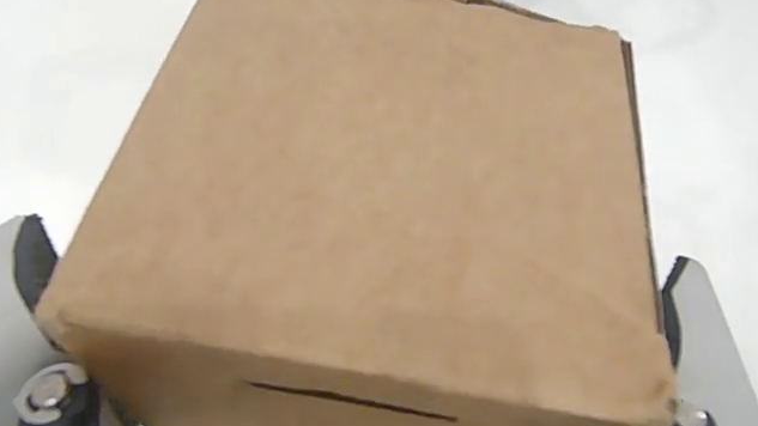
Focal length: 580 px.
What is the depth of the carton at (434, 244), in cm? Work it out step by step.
Real size ≈ 8.3 cm
Opposite edges: (102, 181), (654, 286)
Size in the image = √((654 − 102)² + (286 − 181)²) = 562 px
Distance from the camera = focal length × real size ÷ size in the image = 580 × 8.3 ÷ 562 = 8.6 cm
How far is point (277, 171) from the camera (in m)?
0.09
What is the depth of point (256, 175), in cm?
8.7
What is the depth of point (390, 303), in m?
0.08
